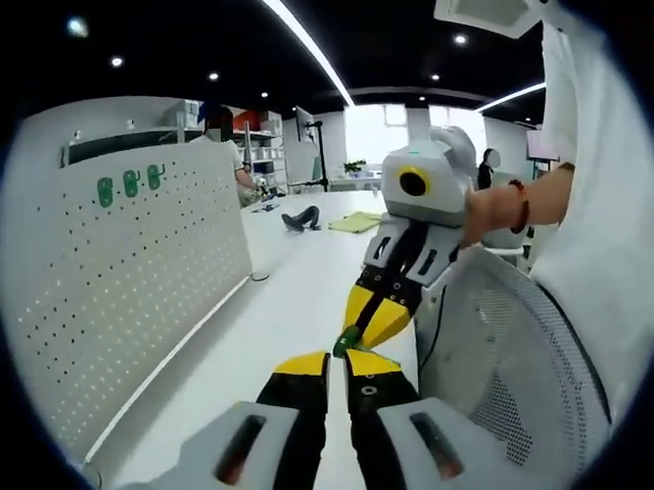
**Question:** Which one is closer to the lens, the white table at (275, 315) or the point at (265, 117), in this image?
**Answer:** the white table at (275, 315)

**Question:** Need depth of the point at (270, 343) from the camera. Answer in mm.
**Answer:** 346mm

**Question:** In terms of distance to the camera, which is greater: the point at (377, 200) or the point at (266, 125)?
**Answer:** the point at (266, 125)

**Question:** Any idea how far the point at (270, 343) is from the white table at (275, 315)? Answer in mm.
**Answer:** 80mm

